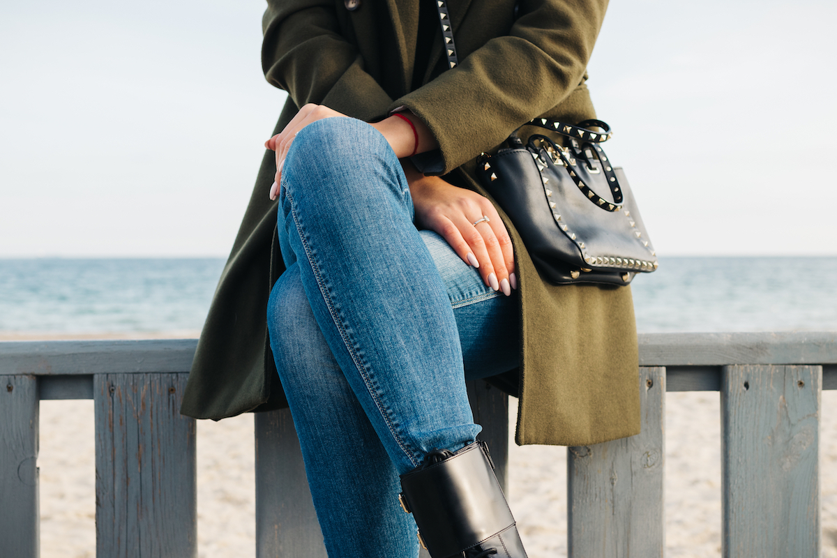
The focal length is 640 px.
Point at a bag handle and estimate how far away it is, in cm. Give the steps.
Location: (578, 178)
Endpoints: (535, 134), (623, 200)
Apparent size = √((623 - 535)² + (200 - 134)²) = 110 px
Actual size ≈ 12.5 cm
Depth = focal length · actual size / apparent size = 640 · 12.5 / 110 = 72.7 cm
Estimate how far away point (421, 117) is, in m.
0.640
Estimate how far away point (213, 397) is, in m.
0.732
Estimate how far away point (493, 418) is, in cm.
77.1
